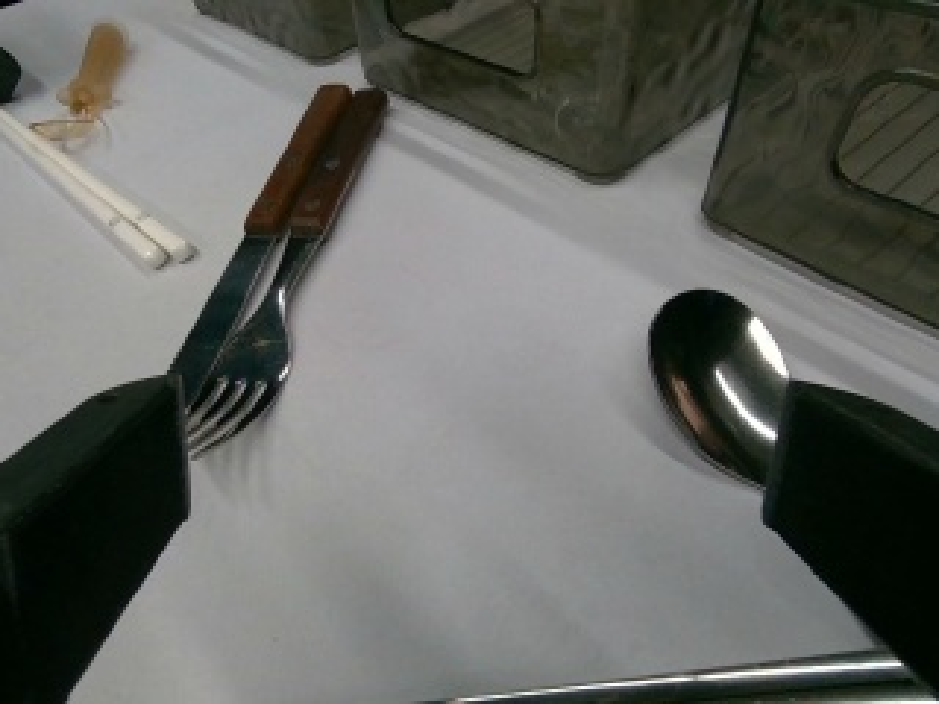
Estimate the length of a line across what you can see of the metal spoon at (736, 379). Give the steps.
Physical span ≈ 3.1 cm
Endpoints: (679, 418), (779, 351)
Span in pixels = sqrt((779 - 679)^2 + (418 - 351)^2) = 120 px
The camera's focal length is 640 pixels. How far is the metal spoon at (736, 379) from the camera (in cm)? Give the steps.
Distance = focal length * physical span / span in pixels = 640 * 3.1 / 120 = 16.5 cm
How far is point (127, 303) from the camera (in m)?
0.23
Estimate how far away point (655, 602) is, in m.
0.14
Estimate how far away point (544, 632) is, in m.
0.13
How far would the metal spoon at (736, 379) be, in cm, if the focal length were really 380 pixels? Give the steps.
Distance = focal length * physical span / span in pixels = 380 * 3.1 / 120 = 9.8 cm
